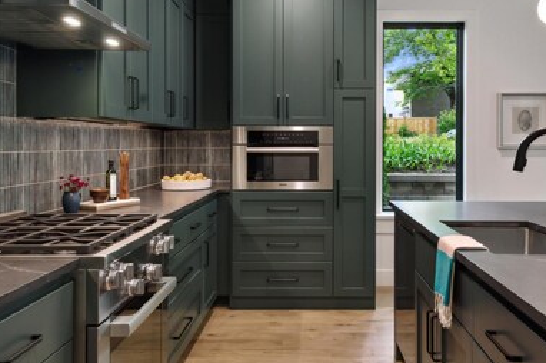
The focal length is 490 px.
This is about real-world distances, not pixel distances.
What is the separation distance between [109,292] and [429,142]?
3.63 metres

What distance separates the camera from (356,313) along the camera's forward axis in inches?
144

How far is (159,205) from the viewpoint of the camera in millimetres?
2762

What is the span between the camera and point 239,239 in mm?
3769

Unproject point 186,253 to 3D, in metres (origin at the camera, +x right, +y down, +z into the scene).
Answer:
(-0.47, 0.40, 2.82)

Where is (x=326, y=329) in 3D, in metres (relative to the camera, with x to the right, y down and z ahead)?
(0.37, 0.99, 3.36)

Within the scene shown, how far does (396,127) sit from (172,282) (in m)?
3.14

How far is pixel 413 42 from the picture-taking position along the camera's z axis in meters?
4.48

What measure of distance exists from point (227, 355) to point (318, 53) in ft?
7.13

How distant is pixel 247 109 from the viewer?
12.2 feet

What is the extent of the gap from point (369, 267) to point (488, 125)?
5.97 feet

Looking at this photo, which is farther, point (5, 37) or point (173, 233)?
point (173, 233)

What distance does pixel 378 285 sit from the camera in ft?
14.5

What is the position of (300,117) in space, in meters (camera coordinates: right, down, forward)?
(0.22, -0.48, 3.68)

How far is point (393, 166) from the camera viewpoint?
4586 mm

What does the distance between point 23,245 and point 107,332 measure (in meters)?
0.38

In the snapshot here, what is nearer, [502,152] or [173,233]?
[173,233]

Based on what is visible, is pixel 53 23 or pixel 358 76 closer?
pixel 53 23

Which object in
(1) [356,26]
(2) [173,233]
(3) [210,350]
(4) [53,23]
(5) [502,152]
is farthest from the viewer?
(5) [502,152]

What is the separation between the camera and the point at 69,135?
8.93 ft

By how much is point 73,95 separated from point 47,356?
1.31m

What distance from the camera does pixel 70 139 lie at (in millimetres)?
2737

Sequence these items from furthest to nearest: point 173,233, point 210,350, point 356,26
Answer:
point 356,26, point 210,350, point 173,233
